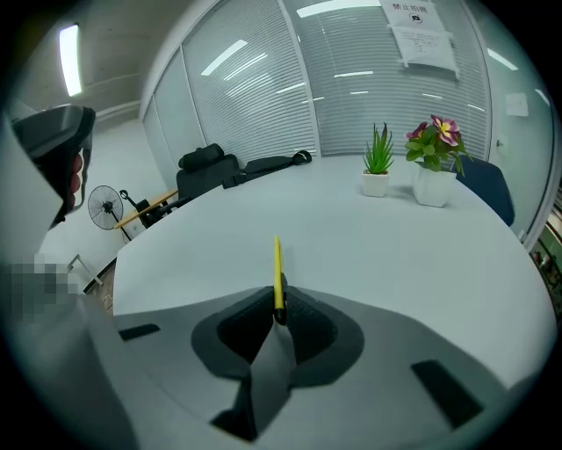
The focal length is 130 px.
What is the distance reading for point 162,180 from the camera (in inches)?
89.99

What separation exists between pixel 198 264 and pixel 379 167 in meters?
0.344

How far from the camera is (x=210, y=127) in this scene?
3.228 ft

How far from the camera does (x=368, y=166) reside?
22.0cm

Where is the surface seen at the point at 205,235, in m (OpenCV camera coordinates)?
(-0.149, 0.024, 0.242)

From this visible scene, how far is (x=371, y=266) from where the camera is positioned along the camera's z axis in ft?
0.372

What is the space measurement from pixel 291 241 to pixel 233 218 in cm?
15.9

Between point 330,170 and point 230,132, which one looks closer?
point 330,170

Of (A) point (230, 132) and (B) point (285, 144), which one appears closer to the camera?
(B) point (285, 144)

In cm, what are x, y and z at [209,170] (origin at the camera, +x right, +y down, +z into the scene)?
(-59.8, -45.2, 99.7)

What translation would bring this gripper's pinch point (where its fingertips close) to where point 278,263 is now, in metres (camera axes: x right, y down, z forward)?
(0.005, -0.013, 0.023)

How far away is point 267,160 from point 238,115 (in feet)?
1.743

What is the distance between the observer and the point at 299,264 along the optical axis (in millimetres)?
141

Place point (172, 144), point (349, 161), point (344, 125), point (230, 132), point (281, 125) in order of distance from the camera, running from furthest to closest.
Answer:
point (172, 144), point (230, 132), point (281, 125), point (344, 125), point (349, 161)

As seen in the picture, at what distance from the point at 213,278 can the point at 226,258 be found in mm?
32

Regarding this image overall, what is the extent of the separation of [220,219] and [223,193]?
24.3 centimetres

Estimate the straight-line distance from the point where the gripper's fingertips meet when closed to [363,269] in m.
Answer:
0.090

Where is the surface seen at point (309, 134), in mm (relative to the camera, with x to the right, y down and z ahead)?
(173, -534, 693)

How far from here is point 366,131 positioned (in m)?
0.543

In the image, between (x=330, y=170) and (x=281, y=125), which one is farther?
(x=281, y=125)

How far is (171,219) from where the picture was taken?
0.402 m

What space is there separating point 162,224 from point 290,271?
508mm

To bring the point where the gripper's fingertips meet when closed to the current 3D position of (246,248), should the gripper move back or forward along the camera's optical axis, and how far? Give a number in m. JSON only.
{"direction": "forward", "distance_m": 0.077}

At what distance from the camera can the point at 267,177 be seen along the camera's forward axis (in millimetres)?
550

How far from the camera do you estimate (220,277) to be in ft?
0.480

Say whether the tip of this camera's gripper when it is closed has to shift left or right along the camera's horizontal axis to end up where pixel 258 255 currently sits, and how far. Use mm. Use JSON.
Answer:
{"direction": "left", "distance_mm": 21}

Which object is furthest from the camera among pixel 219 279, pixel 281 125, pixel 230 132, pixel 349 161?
pixel 230 132
